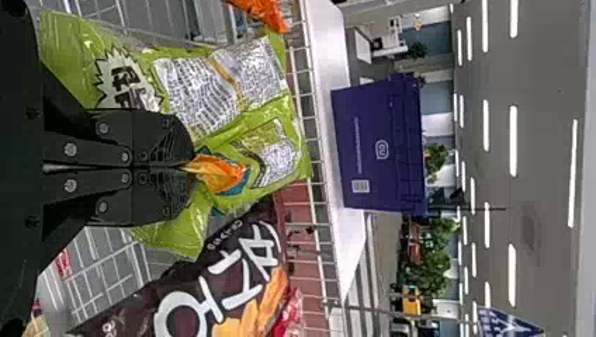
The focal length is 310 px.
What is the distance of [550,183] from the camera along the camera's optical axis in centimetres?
393.6

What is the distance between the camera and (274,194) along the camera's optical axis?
0.36 metres

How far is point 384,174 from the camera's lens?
3.851 ft

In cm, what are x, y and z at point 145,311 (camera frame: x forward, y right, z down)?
(19.8, -10.0, 9.5)

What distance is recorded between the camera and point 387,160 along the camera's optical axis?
115.4cm

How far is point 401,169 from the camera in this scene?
1140 mm

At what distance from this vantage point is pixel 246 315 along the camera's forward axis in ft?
0.85

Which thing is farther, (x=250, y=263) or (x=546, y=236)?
(x=546, y=236)

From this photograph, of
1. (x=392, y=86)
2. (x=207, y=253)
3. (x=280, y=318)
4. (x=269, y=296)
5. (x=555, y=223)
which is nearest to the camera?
(x=207, y=253)

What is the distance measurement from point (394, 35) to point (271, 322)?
8215 millimetres

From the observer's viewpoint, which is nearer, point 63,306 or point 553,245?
point 63,306

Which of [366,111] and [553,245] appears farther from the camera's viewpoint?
[553,245]

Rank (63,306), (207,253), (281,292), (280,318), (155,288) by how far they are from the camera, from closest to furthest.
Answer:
1. (63,306)
2. (155,288)
3. (207,253)
4. (281,292)
5. (280,318)

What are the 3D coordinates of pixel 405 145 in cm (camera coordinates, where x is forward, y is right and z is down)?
(111.2, 39.2, -8.0)

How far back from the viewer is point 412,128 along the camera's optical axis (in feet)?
3.57

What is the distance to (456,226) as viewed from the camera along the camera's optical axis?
7.79m

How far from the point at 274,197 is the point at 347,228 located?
3.180 feet

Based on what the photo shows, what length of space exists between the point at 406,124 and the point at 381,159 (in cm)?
16.1

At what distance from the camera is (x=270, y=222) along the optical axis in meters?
0.32

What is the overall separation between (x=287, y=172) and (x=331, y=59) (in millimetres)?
1015

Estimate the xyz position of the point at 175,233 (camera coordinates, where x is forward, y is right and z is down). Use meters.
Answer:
(0.197, -0.080, 0.043)

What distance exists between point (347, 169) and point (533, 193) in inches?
178.81

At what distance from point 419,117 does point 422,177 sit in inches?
8.77
